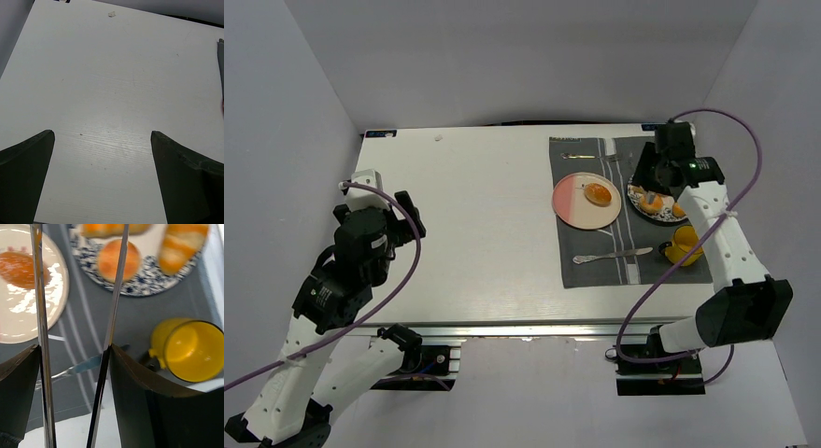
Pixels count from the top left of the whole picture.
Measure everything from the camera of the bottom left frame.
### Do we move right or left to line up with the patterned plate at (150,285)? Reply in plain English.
Relative to the gripper, the patterned plate at (150,285) is on the right.

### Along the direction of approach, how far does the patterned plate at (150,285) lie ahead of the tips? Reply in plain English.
The forward offset of the patterned plate at (150,285) from the gripper's fingertips along the gripper's axis is 7.2 inches.

